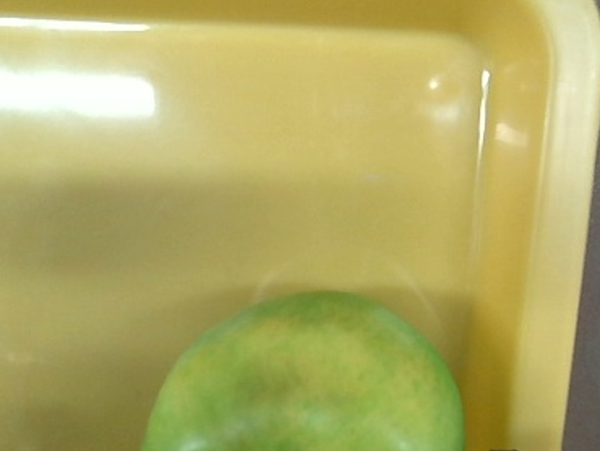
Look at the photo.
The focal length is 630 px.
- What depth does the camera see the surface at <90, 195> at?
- 19.6 cm
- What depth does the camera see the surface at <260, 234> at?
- 18.8 cm
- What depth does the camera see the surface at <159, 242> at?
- 19.4 cm
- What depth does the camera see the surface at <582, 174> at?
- 14.6 cm
